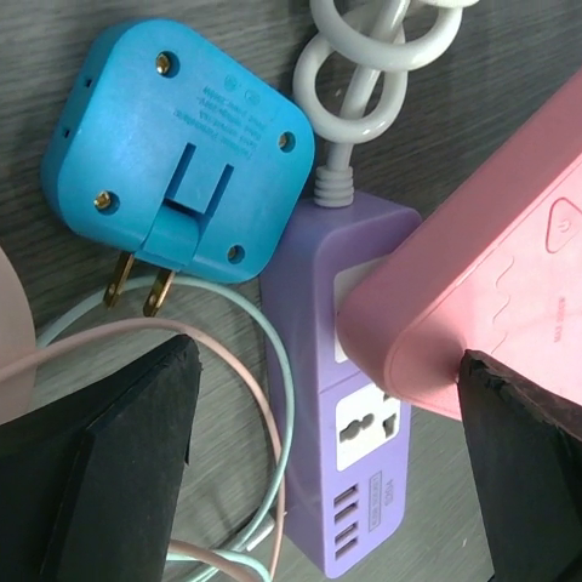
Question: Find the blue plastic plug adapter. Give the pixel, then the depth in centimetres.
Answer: (178,153), 13.0 centimetres

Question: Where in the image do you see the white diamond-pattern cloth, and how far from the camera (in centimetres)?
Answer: white diamond-pattern cloth not visible

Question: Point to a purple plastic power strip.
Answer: (348,401)

